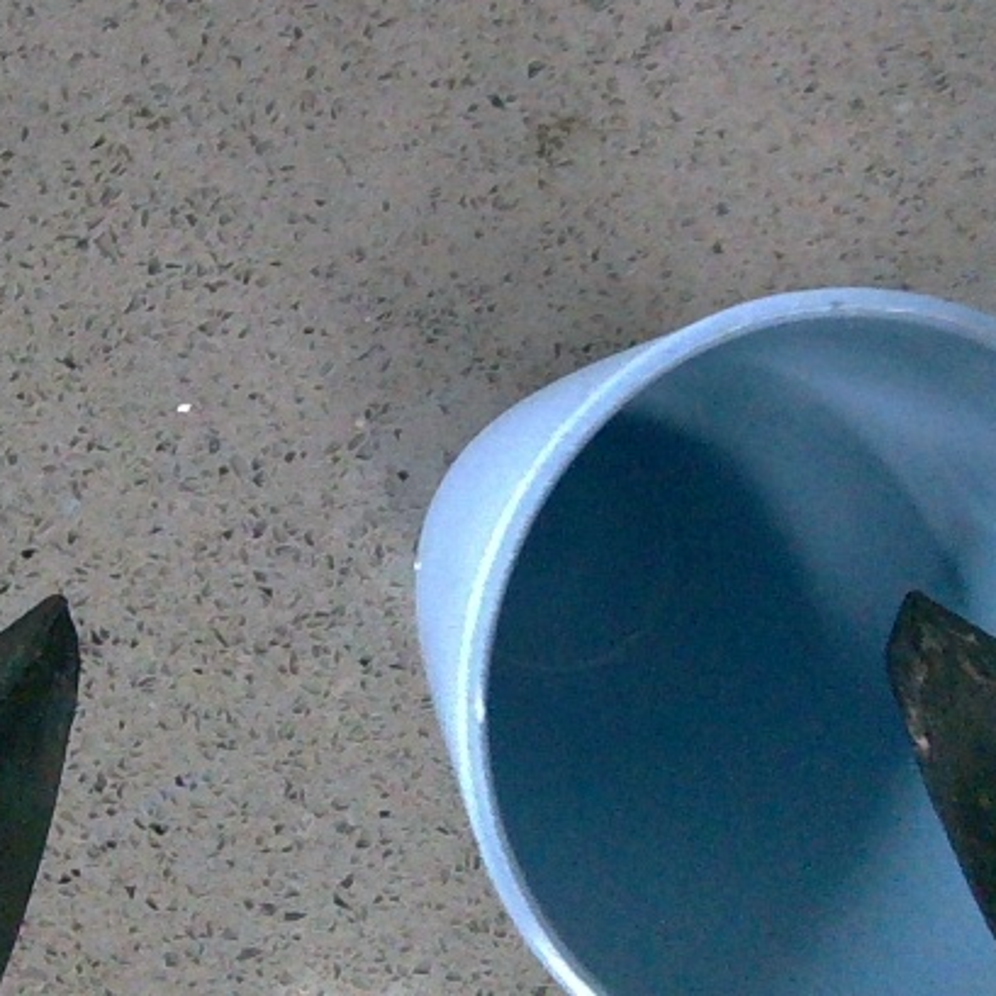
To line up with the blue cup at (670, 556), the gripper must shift right.
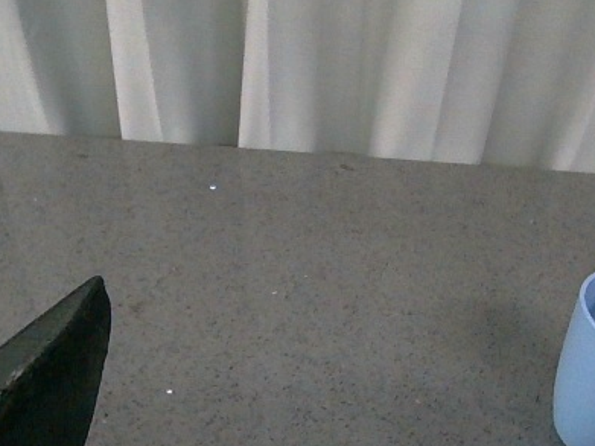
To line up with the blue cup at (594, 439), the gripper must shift right.
